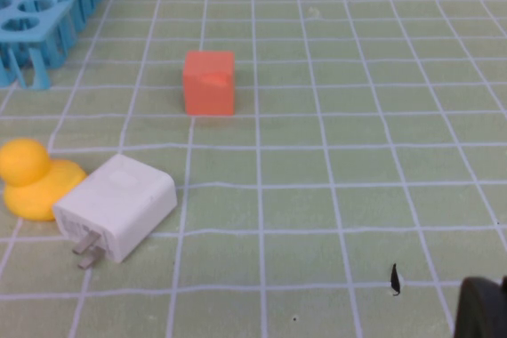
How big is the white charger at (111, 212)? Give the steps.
True size ~ 6.7 cm
Endpoints: (74, 243), (162, 171)
Apparent size = sqrt((162 - 74)**2 + (243 - 171)**2) = 114 px
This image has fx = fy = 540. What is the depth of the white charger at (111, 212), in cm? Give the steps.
Depth = focal length * true size / apparent size = 540 * 6.7 / 114 = 31.7 cm
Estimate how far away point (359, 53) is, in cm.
51.9
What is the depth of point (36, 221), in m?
0.34
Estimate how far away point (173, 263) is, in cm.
31.8
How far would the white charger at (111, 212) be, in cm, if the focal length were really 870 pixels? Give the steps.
Depth = focal length * true size / apparent size = 870 * 6.7 / 114 = 51.1 cm
